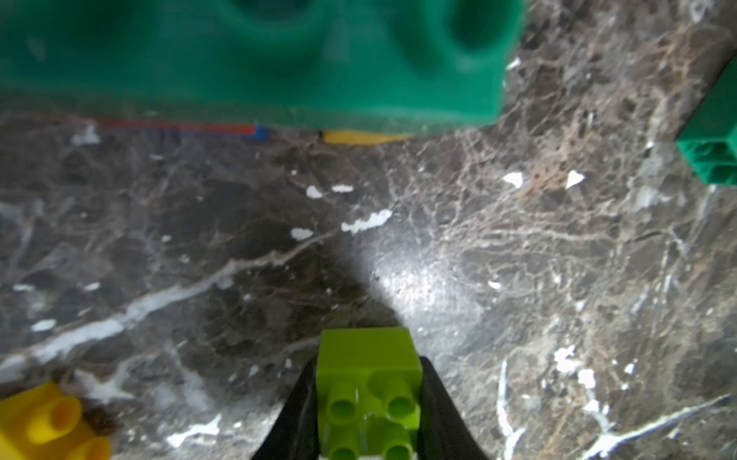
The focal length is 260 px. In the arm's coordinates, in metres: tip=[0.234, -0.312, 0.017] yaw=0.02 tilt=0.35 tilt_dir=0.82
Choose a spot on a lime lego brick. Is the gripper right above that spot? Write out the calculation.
Lime lego brick: at (369, 368)
Spot straight below the gripper: (362, 369)
Gap right in the image ~ -0.002 m
Gap up in the image ~ 0.014 m
Image right, in the arm's axes = (cos(yaw), sin(yaw)) = (cos(0.02), sin(0.02)) = (1.000, 0.020)
Image up, in the arm's axes = (-sin(yaw), cos(yaw)) = (-0.020, 1.000)
Move = gap right * image right + gap up * image up = -0.002 * (1.000, 0.020) + 0.014 * (-0.020, 1.000) = (-0.002, 0.014) m
Target = tip + move = (0.234, -0.312) + (-0.002, 0.014) = (0.232, -0.298) m
Length of the move = sqrt((-0.002)**2 + 0.014**2) = 0.014 m
Lined up (within 0.02 m)? 0.014 < 0.02, so yes
